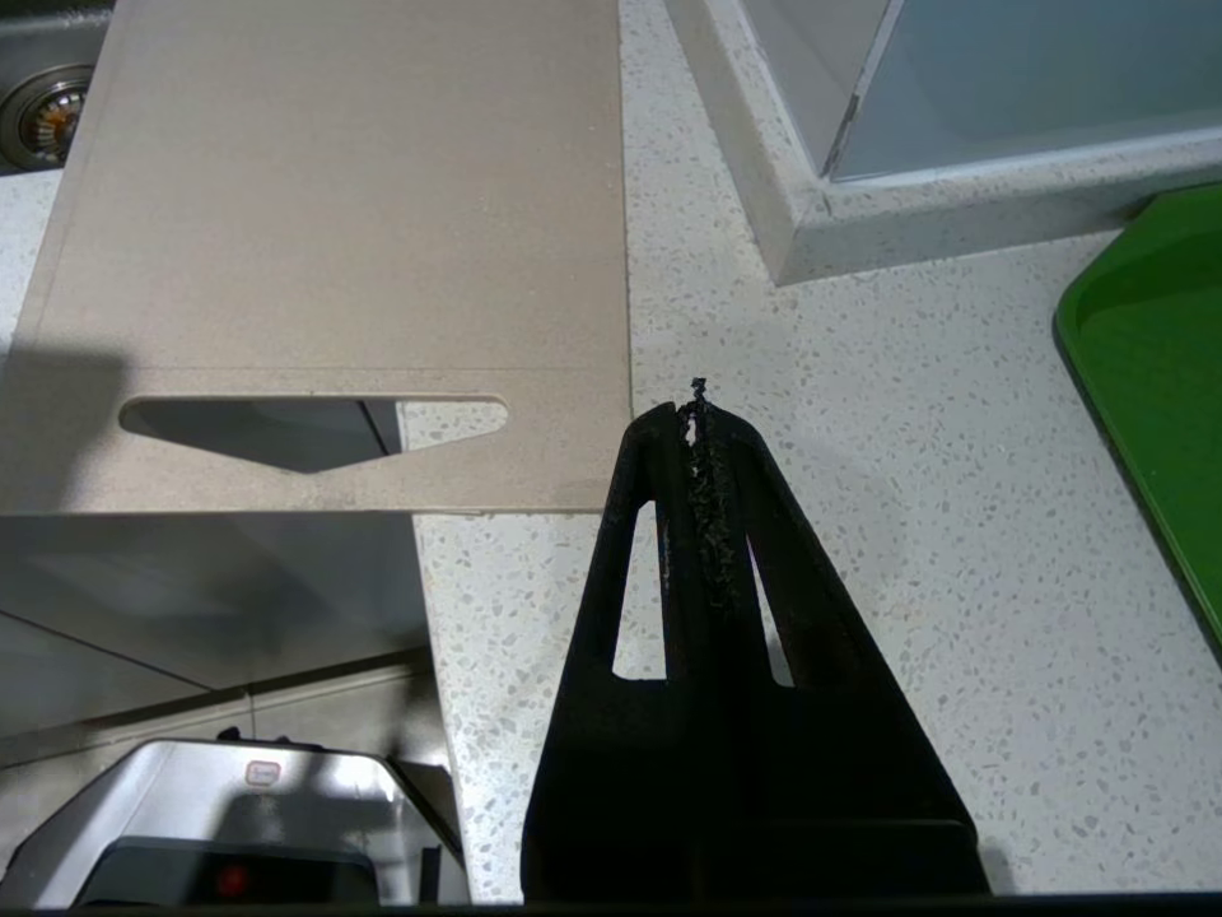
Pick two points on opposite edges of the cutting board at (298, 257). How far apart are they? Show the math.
Actual size ≈ 25.0 cm
Edges: (38, 257), (625, 257)
Apparent size = 625 - 38 = 587 px
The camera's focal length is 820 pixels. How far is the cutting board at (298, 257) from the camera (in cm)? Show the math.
Depth = focal length · actual size / apparent size = 820 · 25.0 / 587 = 34.9 cm
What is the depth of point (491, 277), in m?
0.347
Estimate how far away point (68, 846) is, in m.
0.814
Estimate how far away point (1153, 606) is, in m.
0.304
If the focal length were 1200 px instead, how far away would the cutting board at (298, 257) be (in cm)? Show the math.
Depth = focal length · actual size / apparent size = 1200 · 25.0 / 587 = 51.1 cm
